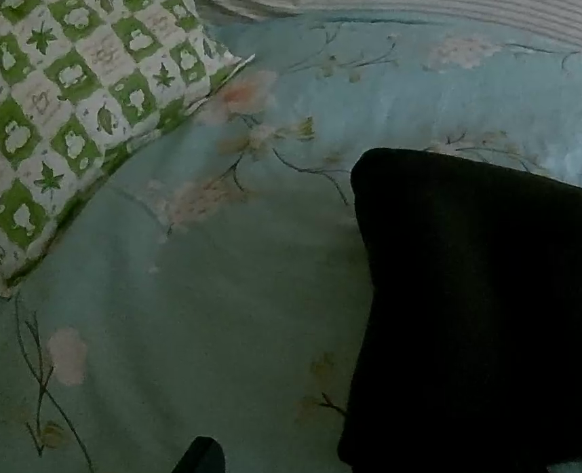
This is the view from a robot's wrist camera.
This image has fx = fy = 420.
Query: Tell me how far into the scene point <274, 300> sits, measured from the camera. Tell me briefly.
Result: Depth: 235 mm.
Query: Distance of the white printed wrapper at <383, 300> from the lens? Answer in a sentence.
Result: I can't find the white printed wrapper in this picture.
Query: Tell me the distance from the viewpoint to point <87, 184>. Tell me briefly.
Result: Looks like 336 mm.
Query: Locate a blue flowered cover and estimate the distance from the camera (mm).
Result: <166, 316>, 236 mm
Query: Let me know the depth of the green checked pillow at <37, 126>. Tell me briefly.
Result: Close to 287 mm.
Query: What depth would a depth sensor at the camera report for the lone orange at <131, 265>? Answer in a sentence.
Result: I can't tell, because I don't see any lone orange.
